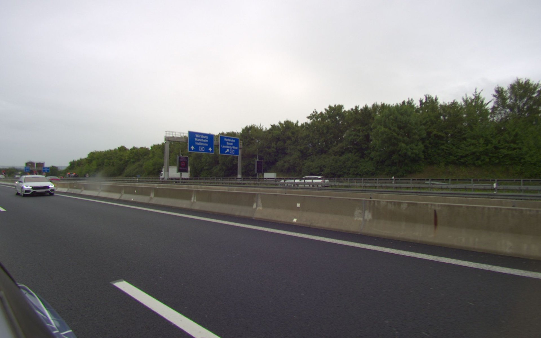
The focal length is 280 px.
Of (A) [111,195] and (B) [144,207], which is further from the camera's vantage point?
(A) [111,195]

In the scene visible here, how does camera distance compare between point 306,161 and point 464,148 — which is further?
point 306,161

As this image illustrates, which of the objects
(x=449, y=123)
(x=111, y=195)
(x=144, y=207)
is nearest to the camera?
(x=144, y=207)

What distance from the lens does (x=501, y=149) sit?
33.1 meters

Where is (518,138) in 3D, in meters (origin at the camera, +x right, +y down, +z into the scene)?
(30.52, -3.48, 34.10)

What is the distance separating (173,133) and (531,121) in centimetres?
4901

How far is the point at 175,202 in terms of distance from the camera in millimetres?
11965

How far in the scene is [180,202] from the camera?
1181 cm

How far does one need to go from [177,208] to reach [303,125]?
1814 inches

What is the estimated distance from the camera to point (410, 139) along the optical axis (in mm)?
38311

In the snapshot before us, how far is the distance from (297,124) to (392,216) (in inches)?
2211

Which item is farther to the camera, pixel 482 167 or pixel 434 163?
pixel 434 163

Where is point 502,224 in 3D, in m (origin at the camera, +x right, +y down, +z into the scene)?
(4.21, 0.97, 5.00)

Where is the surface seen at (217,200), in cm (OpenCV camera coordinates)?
(-180, 117, 1026)

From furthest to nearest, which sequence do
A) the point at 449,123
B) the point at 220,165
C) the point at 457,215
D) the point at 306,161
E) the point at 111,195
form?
the point at 220,165, the point at 306,161, the point at 449,123, the point at 111,195, the point at 457,215

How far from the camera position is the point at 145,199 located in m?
13.9

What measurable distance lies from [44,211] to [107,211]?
2751 millimetres

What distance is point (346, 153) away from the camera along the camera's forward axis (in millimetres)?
47403

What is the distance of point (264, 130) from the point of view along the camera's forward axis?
6501 centimetres

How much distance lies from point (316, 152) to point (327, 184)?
91.4 feet

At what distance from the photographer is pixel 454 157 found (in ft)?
124

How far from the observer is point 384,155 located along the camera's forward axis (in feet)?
134

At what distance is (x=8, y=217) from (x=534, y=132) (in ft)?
160
